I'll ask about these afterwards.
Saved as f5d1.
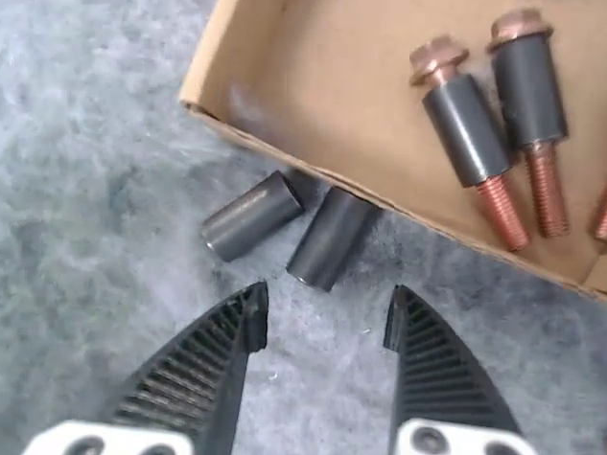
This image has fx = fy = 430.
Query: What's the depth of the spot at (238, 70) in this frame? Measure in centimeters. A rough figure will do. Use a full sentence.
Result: From where the picture was taken, the spot at (238, 70) is about 15 centimetres away.
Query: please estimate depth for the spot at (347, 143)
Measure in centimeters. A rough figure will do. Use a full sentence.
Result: Looking through the camera, the spot at (347, 143) is about 17 centimetres away.
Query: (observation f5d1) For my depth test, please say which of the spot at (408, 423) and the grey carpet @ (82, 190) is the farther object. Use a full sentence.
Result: From the camera's viewpoint, the farther of the spot at (408, 423) and the grey carpet @ (82, 190) is the grey carpet @ (82, 190).
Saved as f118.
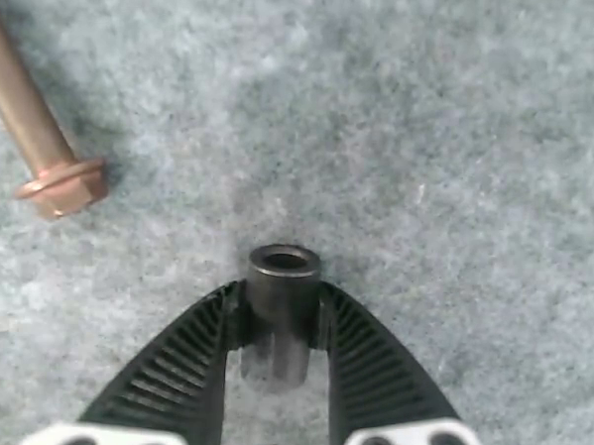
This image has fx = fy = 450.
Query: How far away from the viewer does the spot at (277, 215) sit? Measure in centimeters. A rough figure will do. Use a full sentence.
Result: The spot at (277, 215) is at a depth of 11 centimetres.
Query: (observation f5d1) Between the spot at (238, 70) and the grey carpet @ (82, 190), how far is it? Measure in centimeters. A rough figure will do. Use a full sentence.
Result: The vector from the grey carpet @ (82, 190) to the spot at (238, 70) has a length of 8 centimetres.
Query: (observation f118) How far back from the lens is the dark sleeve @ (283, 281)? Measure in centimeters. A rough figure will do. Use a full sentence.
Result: Looking through the camera, the dark sleeve @ (283, 281) is about 10 centimetres away.
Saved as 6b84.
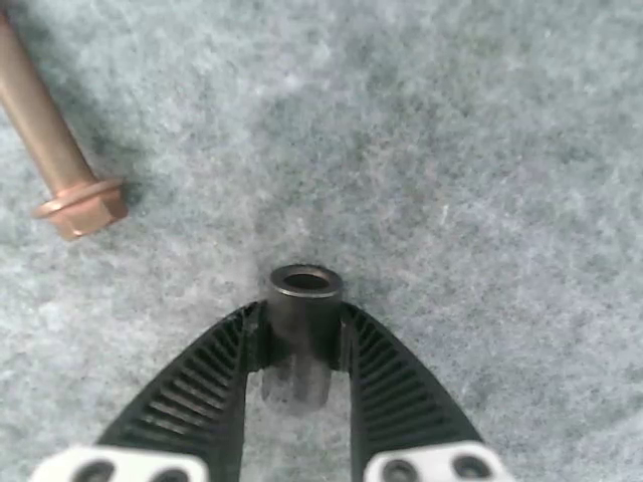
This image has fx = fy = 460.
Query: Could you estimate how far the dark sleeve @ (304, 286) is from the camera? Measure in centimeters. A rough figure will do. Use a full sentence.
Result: The dark sleeve @ (304, 286) sits 11 centimetres from the camera.
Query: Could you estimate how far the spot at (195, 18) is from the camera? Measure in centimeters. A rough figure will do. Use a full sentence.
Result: From the look of it, the spot at (195, 18) is 10 centimetres from the camera.
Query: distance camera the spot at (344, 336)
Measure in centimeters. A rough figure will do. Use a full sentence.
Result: The distance from the camera to the spot at (344, 336) is 11 centimetres.
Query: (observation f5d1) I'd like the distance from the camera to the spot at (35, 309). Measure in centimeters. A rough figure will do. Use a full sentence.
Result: The spot at (35, 309) sits 18 centimetres from the camera.
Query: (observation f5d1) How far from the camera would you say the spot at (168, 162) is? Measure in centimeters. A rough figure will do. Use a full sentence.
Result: Looking through the camera, the spot at (168, 162) is about 17 centimetres away.
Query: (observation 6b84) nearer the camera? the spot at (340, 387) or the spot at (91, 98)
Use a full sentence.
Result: Between the spot at (340, 387) and the spot at (91, 98), the one that comes first in depth is the spot at (91, 98).
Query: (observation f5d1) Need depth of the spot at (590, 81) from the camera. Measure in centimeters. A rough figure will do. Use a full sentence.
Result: Relative to the camera, the spot at (590, 81) sits at a depth of 16 centimetres.
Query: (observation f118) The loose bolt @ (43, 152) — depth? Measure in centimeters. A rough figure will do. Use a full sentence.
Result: The loose bolt @ (43, 152) is at a depth of 10 centimetres.
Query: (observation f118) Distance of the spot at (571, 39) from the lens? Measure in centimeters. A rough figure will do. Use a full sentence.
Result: The spot at (571, 39) has a depth from the camera of 10 centimetres.
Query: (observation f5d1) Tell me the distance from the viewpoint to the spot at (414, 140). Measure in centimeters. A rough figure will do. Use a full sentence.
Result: The spot at (414, 140) lies at roughly 16 centimetres from the camera.
